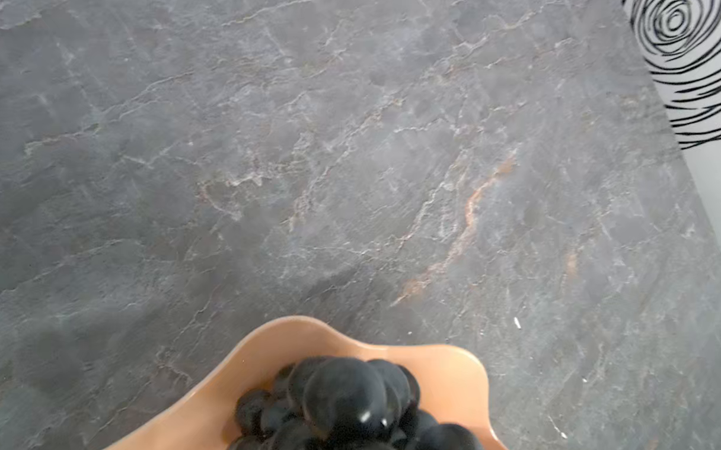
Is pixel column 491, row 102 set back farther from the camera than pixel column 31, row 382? yes
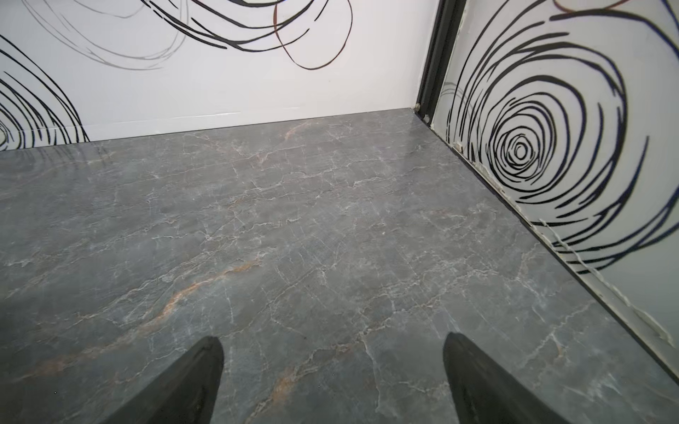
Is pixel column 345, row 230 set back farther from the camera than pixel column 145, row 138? no
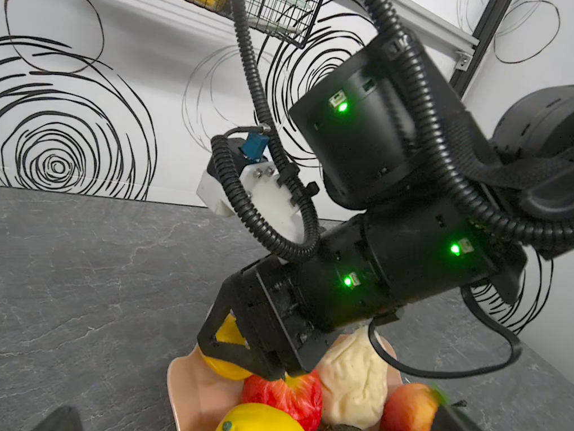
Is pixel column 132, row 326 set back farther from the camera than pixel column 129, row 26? no
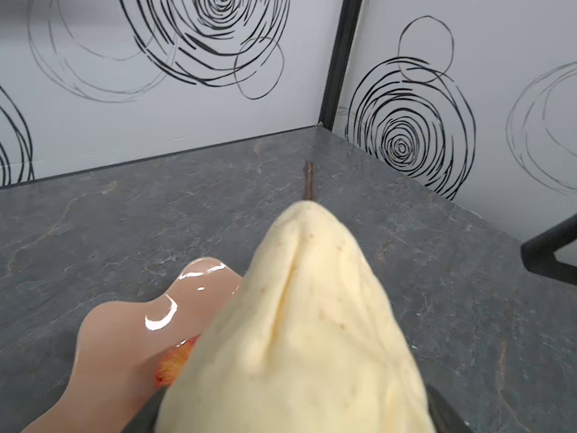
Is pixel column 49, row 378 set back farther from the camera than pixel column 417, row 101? no
